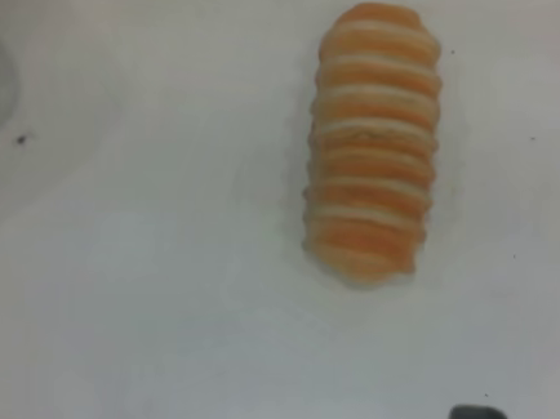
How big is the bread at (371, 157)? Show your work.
True size ≈ 14.5 cm
Opposite edges: (362, 281), (384, 5)
Size in the image = sqrt((384 - 362)^2 + (281 - 5)^2) = 277 px
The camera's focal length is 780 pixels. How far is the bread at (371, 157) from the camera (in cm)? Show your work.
Depth = focal length * true size / size in the image = 780 * 14.5 / 277 = 40.8 cm
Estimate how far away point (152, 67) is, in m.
0.443
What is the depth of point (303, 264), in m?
0.401
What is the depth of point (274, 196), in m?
0.414
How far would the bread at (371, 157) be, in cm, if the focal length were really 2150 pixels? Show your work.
Depth = focal length * true size / size in the image = 2150 * 14.5 / 277 = 112.5 cm
